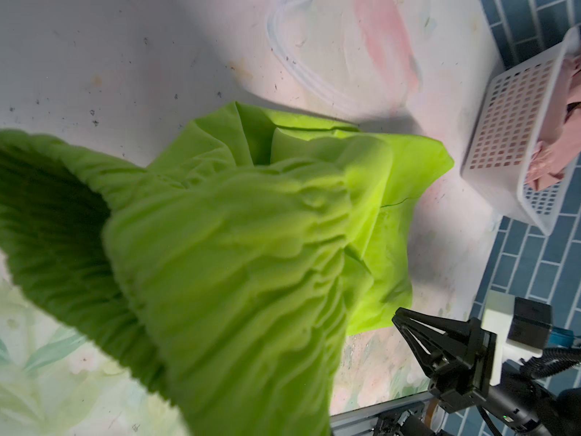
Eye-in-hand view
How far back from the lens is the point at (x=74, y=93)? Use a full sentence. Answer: Looking through the camera, the point at (x=74, y=93) is about 16.8 cm away.
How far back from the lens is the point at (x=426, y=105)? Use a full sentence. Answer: Looking through the camera, the point at (x=426, y=105) is about 41.8 cm away.
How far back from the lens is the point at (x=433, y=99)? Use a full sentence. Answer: Looking through the camera, the point at (x=433, y=99) is about 42.7 cm away.
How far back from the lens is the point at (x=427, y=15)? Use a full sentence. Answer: Looking through the camera, the point at (x=427, y=15) is about 38.5 cm away.
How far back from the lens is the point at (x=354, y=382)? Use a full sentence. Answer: Looking through the camera, the point at (x=354, y=382) is about 42.4 cm away.
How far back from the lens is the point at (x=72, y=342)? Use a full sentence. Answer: Looking through the camera, the point at (x=72, y=342) is about 18.0 cm away.
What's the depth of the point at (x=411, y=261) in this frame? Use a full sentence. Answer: The range from the camera to the point at (x=411, y=261) is 47.1 cm.
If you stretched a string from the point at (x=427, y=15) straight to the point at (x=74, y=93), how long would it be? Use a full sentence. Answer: The Euclidean distance from the point at (x=427, y=15) to the point at (x=74, y=93) measures 45.0 cm.
